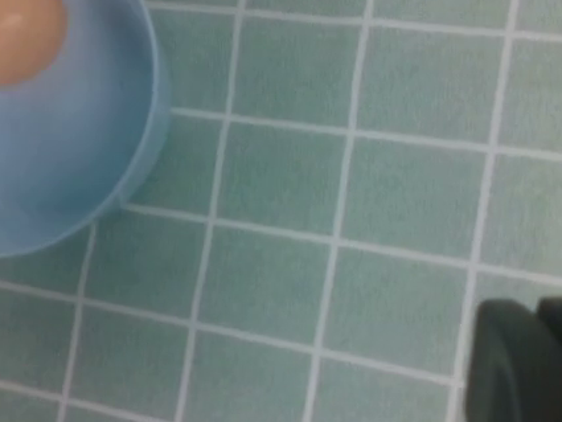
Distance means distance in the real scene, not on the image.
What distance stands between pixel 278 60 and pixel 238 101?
0.84 inches

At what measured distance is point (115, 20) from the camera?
309 mm

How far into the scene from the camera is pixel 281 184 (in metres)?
0.297

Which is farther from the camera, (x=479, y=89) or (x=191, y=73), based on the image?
(x=191, y=73)

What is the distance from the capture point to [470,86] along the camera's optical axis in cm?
28.3

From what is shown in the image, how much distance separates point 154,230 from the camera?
1.008 ft

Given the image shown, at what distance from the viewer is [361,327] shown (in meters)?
0.288

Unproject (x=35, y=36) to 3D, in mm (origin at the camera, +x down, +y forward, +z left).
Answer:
(-64, 289, 90)

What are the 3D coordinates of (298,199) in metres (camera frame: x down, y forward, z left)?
(-0.004, 0.296, -0.006)

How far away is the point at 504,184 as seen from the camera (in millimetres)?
278

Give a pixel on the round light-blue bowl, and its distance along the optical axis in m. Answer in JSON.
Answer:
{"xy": [85, 197], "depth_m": 0.312}

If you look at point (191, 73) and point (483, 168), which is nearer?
point (483, 168)

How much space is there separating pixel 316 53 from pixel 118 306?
4.84 inches

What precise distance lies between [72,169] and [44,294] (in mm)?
51

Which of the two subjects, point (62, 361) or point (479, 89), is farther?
point (62, 361)

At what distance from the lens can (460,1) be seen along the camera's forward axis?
28.6 centimetres

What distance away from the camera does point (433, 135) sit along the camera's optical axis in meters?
0.285
